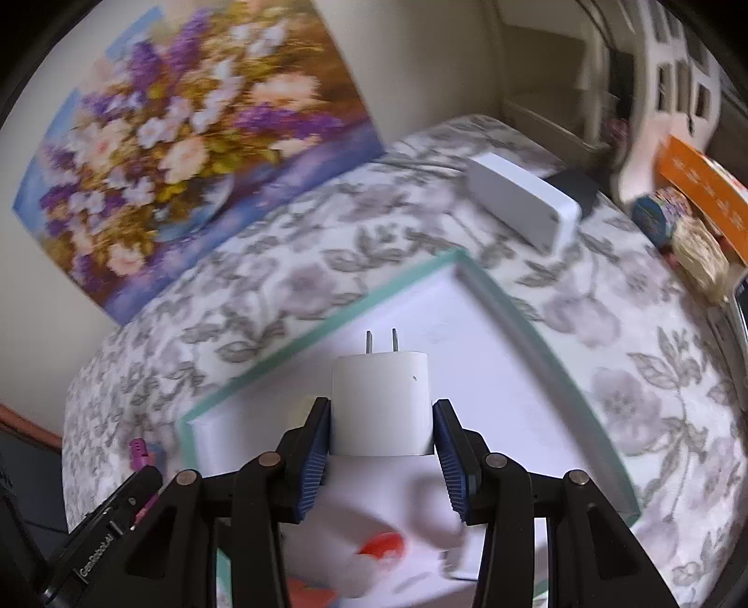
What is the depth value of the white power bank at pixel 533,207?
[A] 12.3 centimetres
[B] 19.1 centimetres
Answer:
B
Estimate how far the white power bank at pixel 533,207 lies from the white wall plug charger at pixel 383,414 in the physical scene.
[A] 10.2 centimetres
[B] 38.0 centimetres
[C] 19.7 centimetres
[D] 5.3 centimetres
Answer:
C
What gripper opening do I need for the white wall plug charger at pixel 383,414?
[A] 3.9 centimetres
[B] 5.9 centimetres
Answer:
A
